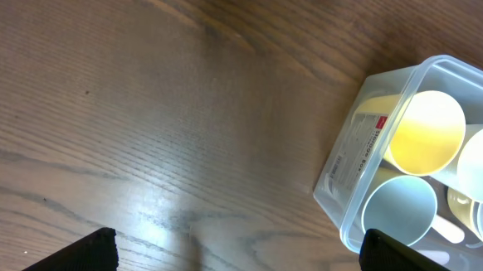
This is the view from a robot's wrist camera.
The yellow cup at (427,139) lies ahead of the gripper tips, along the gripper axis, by 16.4 centimeters.
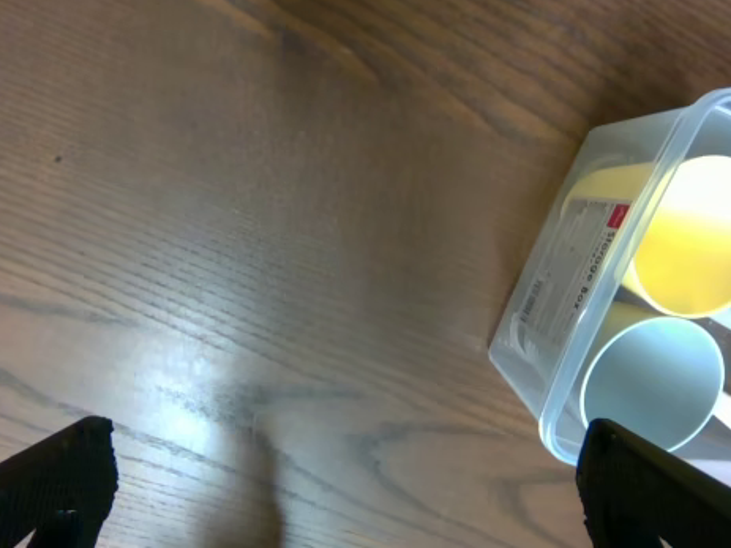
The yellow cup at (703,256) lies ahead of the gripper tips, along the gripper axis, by 16.3 centimeters.
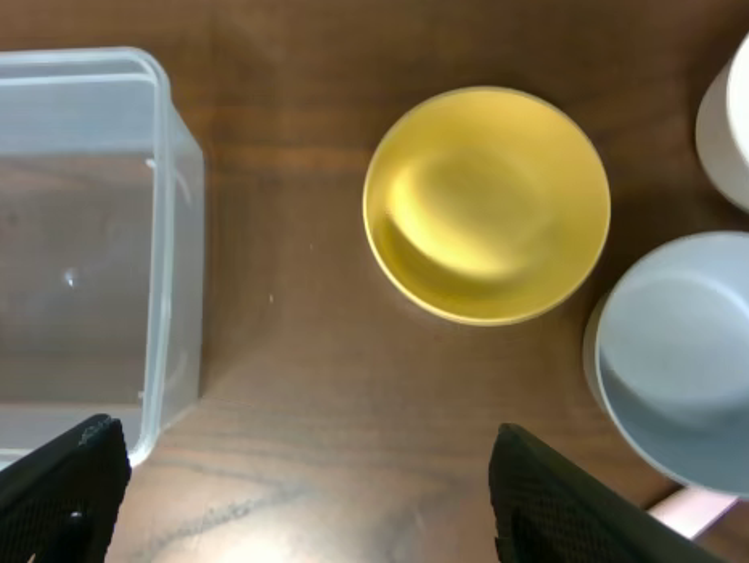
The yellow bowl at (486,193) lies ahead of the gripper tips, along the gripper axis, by 22.2 centimeters.
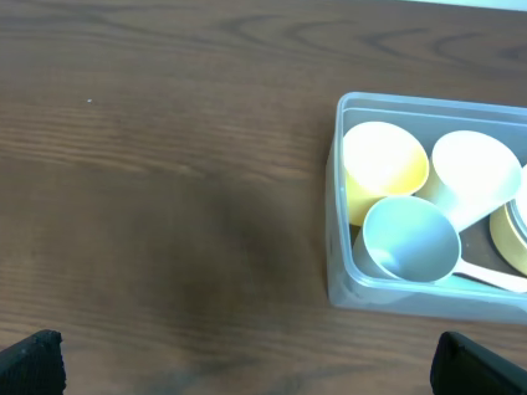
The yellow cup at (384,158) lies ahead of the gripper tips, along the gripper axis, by 27.6 centimeters.
